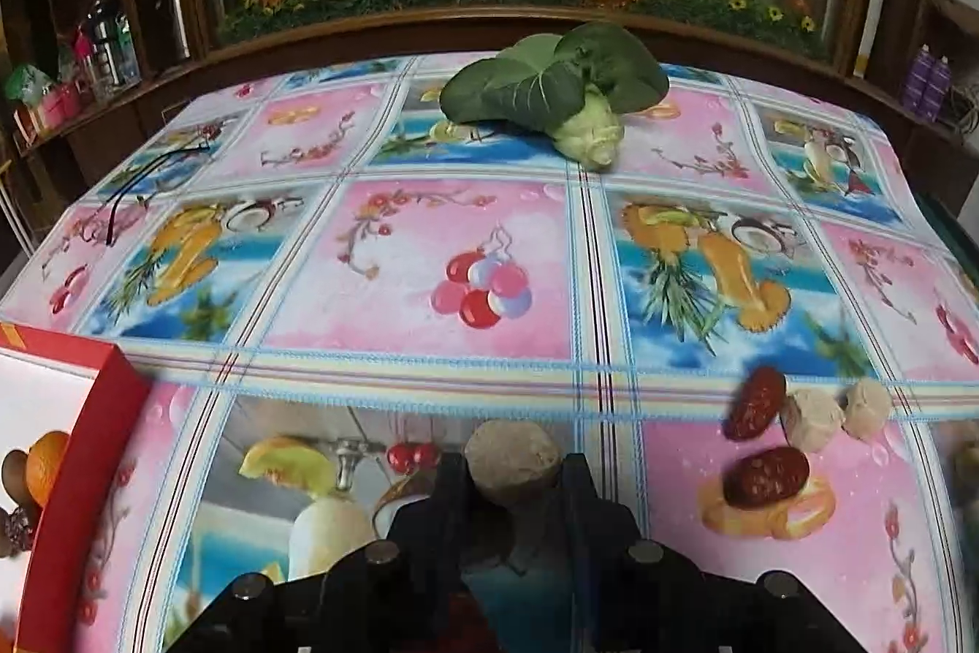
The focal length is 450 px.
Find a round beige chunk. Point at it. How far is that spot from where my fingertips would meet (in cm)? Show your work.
Where the fingertips would meet: pixel (512, 468), depth ≈ 13.1 cm
Round beige chunk: pixel (512, 458), depth ≈ 11.5 cm
Forward = object depth − fingertip depth = 11.5 − 13.1 = -1.6 cm
Right of the fingertips ≈ 0.0 cm
Down from the fingertips ≈ -0.7 cm
Straight-line distance = √(forward² + right² + down²) = √((-1.6)² + 0.0² + (-0.7)²) = 1.7 cm
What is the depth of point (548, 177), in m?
0.239
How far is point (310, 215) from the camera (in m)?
0.217
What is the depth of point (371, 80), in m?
0.322
